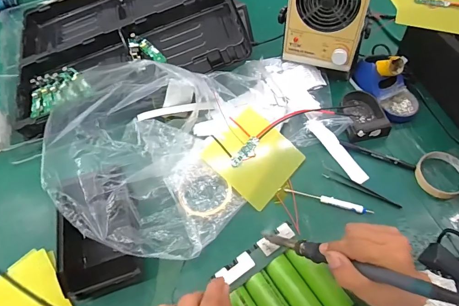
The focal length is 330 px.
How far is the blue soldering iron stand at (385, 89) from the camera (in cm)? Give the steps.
Edge pixels: (360, 59), (409, 120)
Real size across the line of sight ≈ 15.8 cm
Apparent size = √((409 - 360)² + (120 - 59)²) = 78 px
Distance = focal length × real size / apparent size = 330 × 15.8 / 78 = 66.8 cm
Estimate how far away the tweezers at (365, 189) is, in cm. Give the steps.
Edge pixels: (329, 173), (402, 207)
Real size across the line of sight ≈ 13.9 cm
Apparent size = √((402 - 329)² + (207 - 173)²) = 81 px
Distance = focal length × real size / apparent size = 330 × 13.9 / 81 = 56.6 cm
